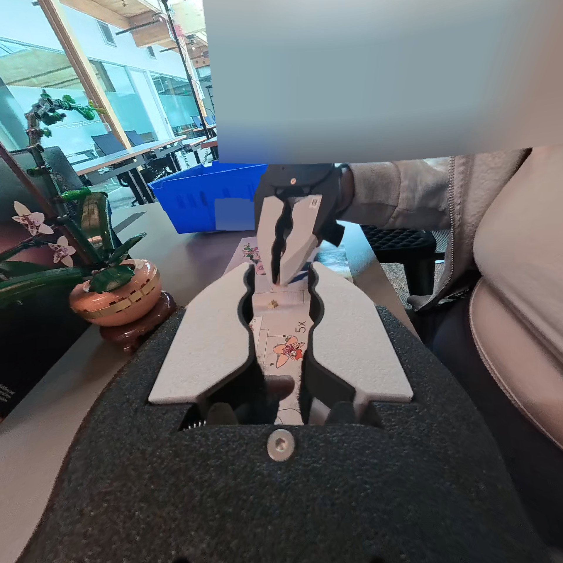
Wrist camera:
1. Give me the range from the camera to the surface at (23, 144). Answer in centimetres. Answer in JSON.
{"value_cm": 365.4}
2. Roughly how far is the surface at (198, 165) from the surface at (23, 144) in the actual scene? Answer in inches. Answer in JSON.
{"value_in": 206.3}
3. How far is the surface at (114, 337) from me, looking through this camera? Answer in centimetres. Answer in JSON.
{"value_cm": 23.9}
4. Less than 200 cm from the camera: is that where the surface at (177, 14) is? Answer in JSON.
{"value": false}
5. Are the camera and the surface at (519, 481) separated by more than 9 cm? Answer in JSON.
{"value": true}
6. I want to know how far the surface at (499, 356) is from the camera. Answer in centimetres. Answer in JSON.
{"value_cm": 20.5}
